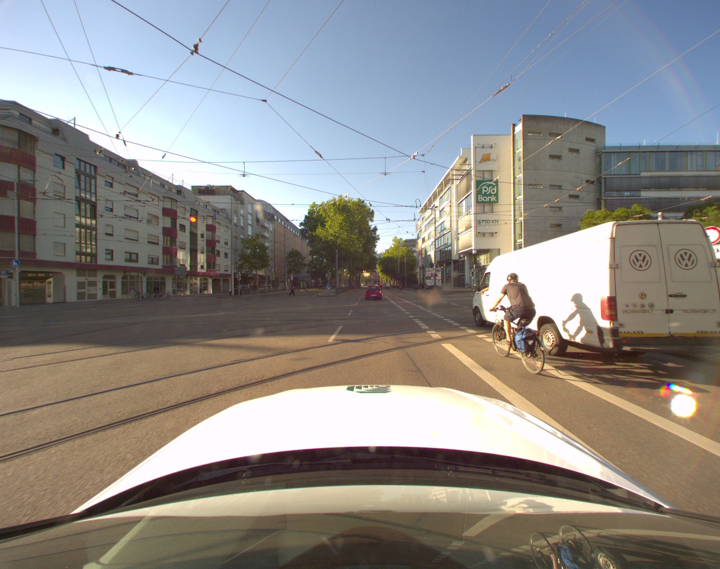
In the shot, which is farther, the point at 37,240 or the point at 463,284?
the point at 463,284

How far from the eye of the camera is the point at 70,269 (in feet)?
87.3

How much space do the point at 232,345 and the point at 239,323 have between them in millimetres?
4370

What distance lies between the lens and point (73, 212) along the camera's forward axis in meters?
26.9

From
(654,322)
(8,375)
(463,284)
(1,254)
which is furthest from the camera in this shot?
(463,284)

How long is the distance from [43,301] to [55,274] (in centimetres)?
272

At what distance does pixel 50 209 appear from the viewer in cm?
2498

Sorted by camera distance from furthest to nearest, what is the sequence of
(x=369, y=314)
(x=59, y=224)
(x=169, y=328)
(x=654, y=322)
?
(x=59, y=224)
(x=369, y=314)
(x=169, y=328)
(x=654, y=322)

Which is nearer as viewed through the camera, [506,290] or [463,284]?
[506,290]

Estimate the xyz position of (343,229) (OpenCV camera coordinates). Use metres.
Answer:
(-3.18, -7.93, 40.45)

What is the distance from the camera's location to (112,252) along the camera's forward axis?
3113 cm

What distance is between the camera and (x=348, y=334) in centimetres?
845

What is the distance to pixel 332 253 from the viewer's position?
1670 inches

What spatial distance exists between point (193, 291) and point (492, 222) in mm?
51071

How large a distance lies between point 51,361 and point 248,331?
4341mm

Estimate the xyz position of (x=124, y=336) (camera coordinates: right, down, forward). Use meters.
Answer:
(-7.45, 1.64, 8.34)

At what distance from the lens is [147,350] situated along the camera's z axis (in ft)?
21.6

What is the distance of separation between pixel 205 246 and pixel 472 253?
4999cm

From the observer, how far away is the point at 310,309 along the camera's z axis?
17126 millimetres

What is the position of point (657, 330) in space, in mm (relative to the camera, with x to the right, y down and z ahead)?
(4526, 722, 4168)

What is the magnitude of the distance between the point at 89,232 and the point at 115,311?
20406 millimetres

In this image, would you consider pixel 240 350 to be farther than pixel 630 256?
Yes

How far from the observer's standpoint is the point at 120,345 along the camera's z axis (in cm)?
723
